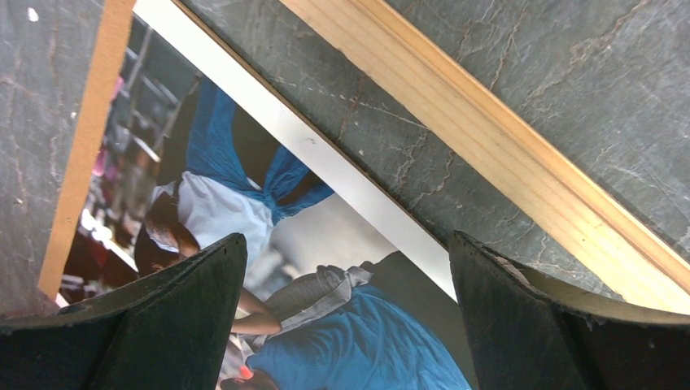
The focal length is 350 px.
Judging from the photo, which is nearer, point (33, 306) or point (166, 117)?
point (166, 117)

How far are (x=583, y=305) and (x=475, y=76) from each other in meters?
0.085

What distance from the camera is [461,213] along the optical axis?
0.483 feet

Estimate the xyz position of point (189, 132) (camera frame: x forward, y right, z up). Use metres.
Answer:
(0.179, -0.082, 0.033)

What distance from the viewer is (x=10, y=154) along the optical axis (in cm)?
25.4

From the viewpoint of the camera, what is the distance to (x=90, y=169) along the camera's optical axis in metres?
0.220

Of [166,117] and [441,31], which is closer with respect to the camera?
[441,31]

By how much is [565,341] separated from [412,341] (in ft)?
0.395

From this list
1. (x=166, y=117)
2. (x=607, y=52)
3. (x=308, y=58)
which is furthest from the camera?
(x=166, y=117)

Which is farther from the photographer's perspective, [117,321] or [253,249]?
[253,249]

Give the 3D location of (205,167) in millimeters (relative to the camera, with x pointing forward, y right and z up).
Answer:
(185, -76, 15)

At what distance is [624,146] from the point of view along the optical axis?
118 millimetres

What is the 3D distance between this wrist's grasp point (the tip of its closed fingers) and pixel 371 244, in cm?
2.1

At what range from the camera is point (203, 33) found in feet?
0.514

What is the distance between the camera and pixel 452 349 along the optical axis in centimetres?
17.2

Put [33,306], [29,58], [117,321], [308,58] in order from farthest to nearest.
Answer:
[33,306] → [29,58] → [308,58] → [117,321]

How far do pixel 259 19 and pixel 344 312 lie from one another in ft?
0.483

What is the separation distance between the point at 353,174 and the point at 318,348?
114 millimetres

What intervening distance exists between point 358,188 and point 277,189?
0.043 m

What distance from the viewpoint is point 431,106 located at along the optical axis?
0.135 metres

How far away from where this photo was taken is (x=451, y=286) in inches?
6.31

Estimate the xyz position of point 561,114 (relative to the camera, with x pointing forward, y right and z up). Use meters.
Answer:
(0.121, 0.073, 0.028)

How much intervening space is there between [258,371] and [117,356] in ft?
0.640

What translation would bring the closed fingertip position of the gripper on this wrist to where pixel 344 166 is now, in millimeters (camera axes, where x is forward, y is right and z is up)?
(7, -1, 32)

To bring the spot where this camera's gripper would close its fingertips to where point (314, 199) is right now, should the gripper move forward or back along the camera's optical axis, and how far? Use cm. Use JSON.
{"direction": "forward", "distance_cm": 1.9}

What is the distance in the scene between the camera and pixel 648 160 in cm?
11.7

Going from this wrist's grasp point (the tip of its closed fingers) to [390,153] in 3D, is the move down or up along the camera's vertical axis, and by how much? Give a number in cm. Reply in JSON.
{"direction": "up", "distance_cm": 3.7}
